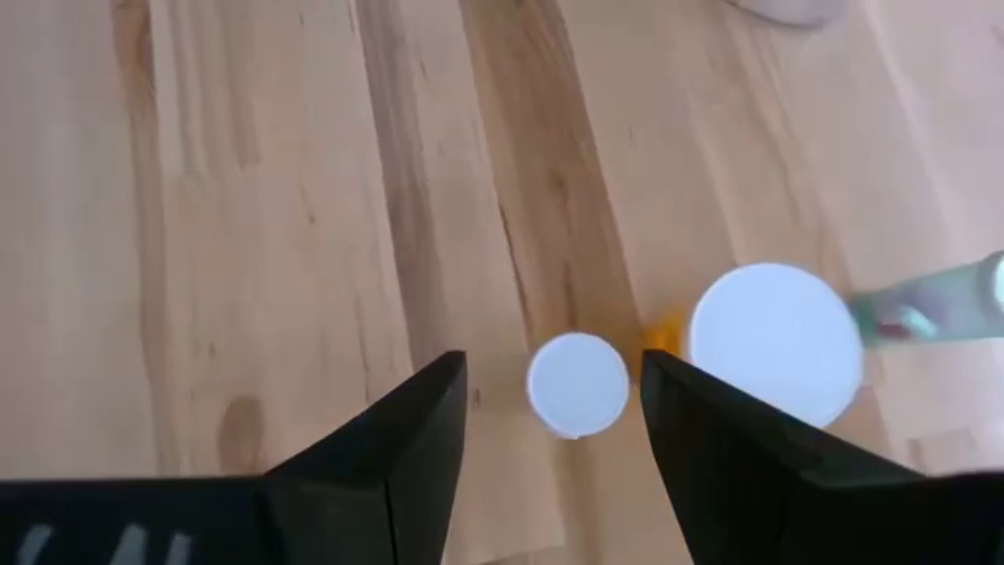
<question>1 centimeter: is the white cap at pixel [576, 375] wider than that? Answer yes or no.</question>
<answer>yes</answer>
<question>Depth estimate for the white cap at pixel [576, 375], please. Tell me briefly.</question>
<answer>That's 13.1 centimeters.</answer>
